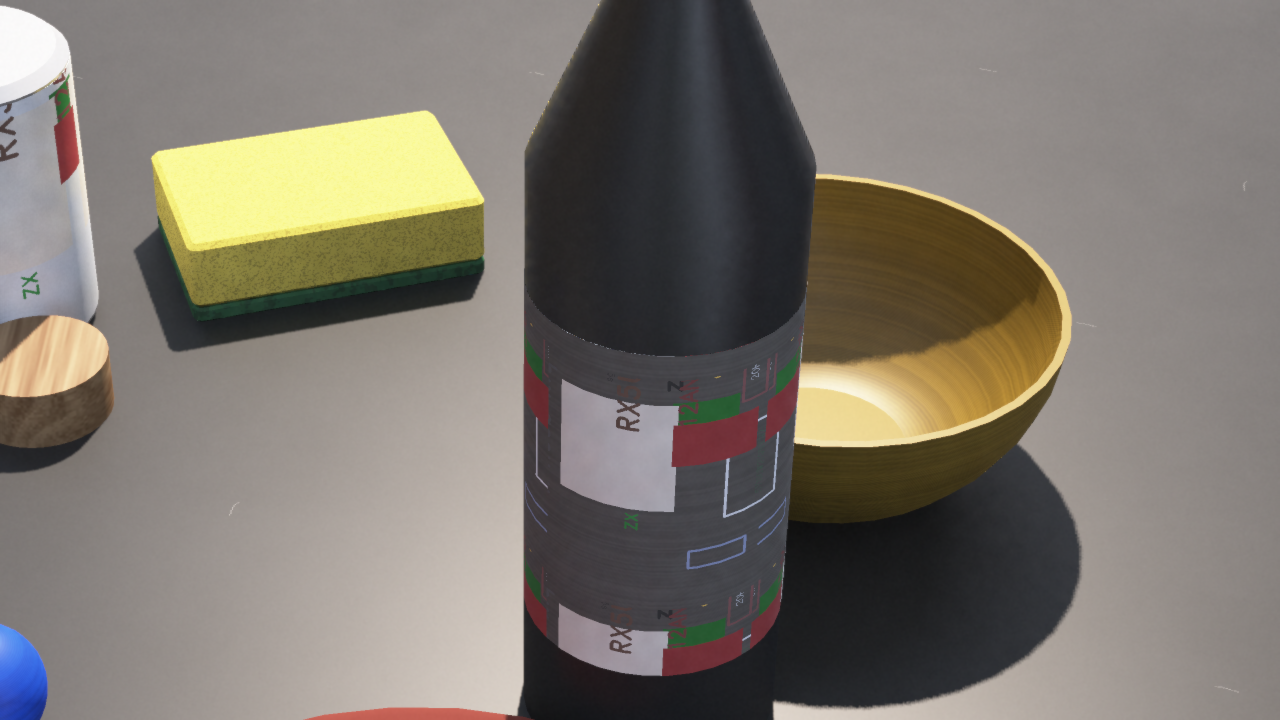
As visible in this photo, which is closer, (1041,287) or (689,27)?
(689,27)

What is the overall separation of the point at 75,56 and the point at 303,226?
225mm

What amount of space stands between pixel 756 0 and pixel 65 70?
387mm

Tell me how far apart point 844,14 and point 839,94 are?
7.6cm

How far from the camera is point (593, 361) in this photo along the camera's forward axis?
0.63 meters

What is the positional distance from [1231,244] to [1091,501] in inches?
7.24

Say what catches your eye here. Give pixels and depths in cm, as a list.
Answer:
- sponge [317,214]: 89.1 cm

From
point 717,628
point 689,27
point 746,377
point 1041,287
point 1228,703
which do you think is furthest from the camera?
point 1041,287

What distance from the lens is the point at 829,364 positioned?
2.851 ft

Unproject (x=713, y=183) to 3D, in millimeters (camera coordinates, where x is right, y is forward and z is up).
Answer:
(18, 599, 44)

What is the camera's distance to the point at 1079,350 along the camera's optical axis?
0.89m

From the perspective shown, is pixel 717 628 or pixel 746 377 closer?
pixel 746 377

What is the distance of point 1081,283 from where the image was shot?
930 millimetres

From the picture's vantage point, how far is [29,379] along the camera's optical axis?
2.698ft

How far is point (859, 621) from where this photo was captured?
2.513ft

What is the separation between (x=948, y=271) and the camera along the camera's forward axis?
85.9 cm

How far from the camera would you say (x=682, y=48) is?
1.937 ft

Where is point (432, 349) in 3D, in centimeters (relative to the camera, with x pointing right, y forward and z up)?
(-7.5, 88.1, 0.4)
